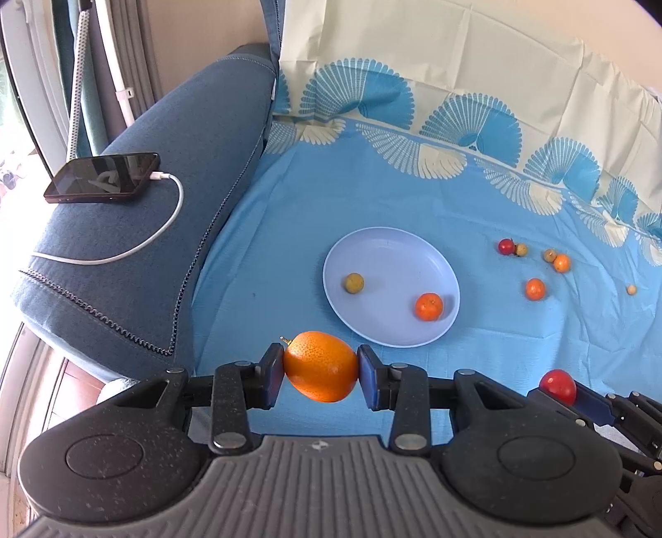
Along the viewing direction, how far away is pixel column 298, row 62 (cm)?
Answer: Roughly 53.3 cm.
What's the range from the camera to pixel column 82, row 420 (cm)?
Answer: Depth: 5.4 cm.
distance from camera to pixel column 112, row 457 (cm)?
Answer: It's roughly 4.5 cm from the lens.
Figure out whether pixel column 543, row 329 or pixel column 101, row 359 is nearer the camera.
Answer: Pixel column 101, row 359 is closer.
Tell me: pixel column 217, row 124 or pixel column 137, row 136, which is nearer the camera?
Answer: Going with pixel column 137, row 136.
Between pixel column 543, row 329 and pixel column 112, row 457, what's the distance (cm)?
Answer: That's roughly 54.3 cm.
